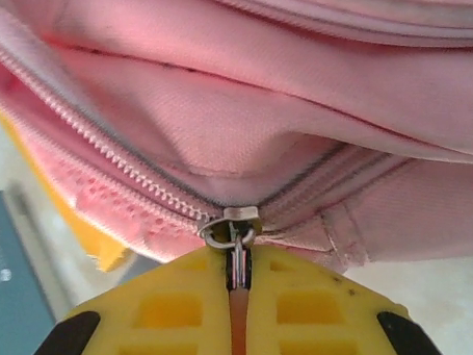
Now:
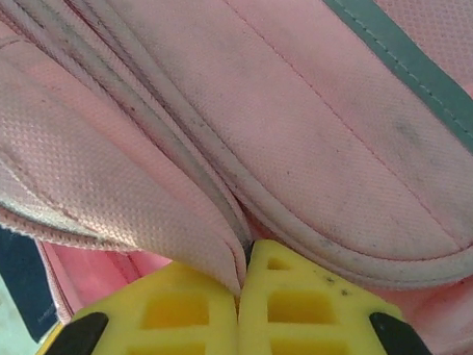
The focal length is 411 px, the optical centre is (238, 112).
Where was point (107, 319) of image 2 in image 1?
on the gripper
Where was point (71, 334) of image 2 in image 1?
on the gripper
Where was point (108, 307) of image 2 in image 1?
on the gripper
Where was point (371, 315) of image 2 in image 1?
on the gripper
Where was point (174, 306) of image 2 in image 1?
on the gripper
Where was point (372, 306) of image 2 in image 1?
on the gripper
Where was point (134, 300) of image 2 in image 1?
on the gripper
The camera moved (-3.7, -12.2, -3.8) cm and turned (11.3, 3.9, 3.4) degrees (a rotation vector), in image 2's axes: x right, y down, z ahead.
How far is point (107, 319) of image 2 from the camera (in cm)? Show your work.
Match in image 1: it moves with the camera, so can't triangulate
Depth ≈ 6.2 cm
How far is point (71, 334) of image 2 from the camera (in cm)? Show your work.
Match in image 1: it moves with the camera, so can't triangulate
Depth ≈ 5.8 cm
